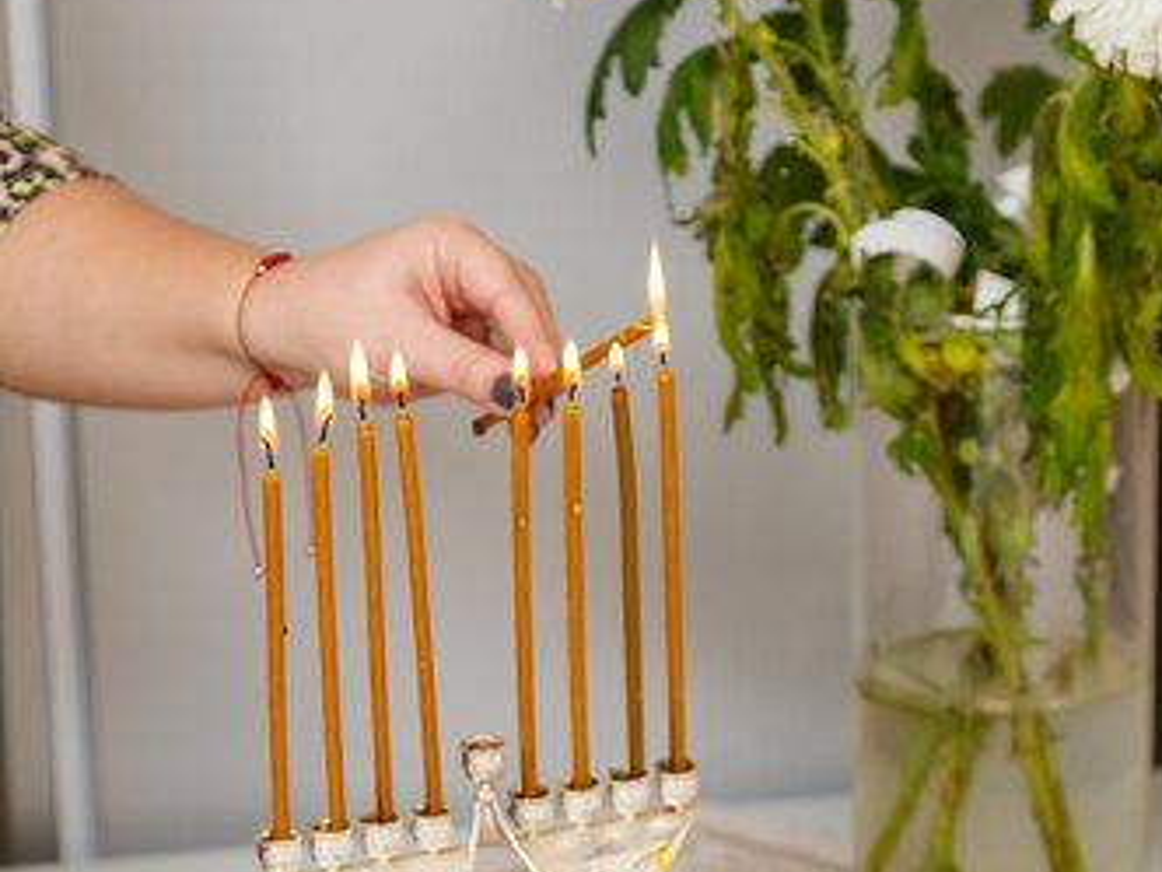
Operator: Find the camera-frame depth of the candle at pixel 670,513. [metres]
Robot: 1.48 m
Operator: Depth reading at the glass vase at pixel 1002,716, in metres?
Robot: 1.82 m
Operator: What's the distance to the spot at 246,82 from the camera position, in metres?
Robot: 2.09 m
